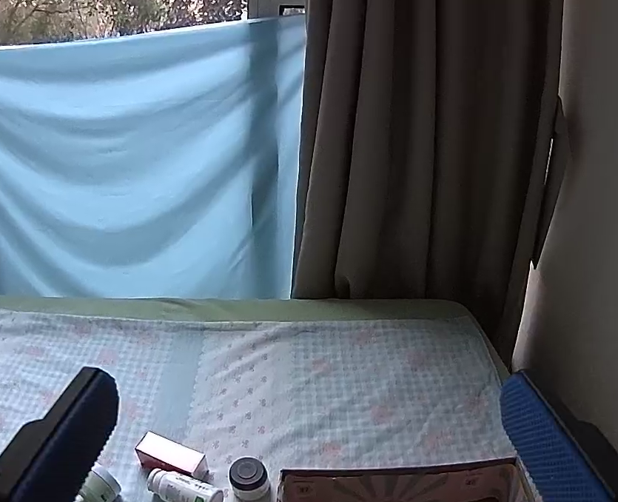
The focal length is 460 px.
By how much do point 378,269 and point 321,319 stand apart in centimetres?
20.0

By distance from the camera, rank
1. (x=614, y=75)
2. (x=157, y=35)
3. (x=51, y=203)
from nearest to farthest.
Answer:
1. (x=614, y=75)
2. (x=157, y=35)
3. (x=51, y=203)

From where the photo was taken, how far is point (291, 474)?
52.4 centimetres

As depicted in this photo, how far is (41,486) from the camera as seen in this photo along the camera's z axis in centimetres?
6.9

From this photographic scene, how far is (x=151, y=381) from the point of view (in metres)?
0.789

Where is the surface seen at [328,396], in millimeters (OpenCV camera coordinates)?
(35, 256, 770)

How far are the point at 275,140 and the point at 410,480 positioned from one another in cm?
84.6

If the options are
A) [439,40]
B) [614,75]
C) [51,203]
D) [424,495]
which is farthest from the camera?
[51,203]

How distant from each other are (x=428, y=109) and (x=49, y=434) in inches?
36.20

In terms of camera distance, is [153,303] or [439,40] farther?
[153,303]

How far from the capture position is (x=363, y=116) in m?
0.877

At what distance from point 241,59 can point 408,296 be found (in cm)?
70.4

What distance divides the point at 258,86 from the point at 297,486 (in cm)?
87.9

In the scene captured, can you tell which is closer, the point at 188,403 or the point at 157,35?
the point at 188,403

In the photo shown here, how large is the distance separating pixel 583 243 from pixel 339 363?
1.791ft

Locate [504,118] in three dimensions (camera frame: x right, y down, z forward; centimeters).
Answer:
(41.1, -27.7, 86.3)

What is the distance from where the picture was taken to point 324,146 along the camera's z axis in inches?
35.87

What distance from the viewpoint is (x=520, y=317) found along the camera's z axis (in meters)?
1.023

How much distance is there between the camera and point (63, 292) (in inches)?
49.25

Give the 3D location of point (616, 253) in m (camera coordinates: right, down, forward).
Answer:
(0.557, 0.008, 0.689)

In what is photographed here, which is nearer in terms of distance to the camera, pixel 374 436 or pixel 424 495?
pixel 424 495

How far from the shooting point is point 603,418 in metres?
0.689

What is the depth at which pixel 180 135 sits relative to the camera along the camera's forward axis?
3.557 feet
